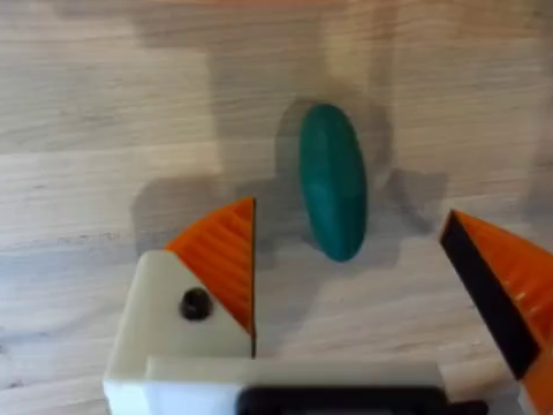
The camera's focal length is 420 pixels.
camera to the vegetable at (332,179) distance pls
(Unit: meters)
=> 0.209 meters
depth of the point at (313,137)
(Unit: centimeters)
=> 20.6 centimeters
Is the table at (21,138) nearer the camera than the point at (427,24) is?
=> yes
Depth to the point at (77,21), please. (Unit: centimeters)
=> 17.8 centimeters
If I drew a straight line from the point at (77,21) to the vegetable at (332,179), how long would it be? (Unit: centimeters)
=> 13.6 centimeters
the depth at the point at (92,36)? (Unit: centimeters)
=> 18.2 centimeters
